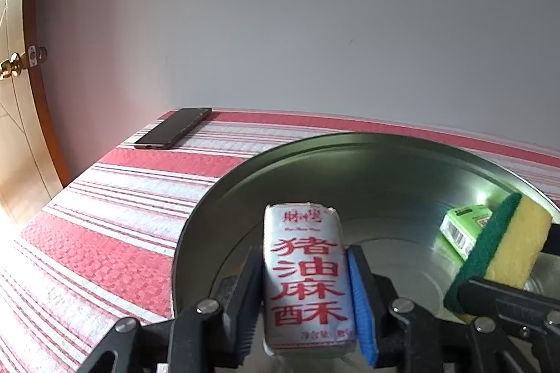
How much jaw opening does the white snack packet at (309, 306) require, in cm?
3.2 centimetres
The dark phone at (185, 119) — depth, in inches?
17.1 inches
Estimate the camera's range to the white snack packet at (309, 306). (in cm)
9.1 centimetres
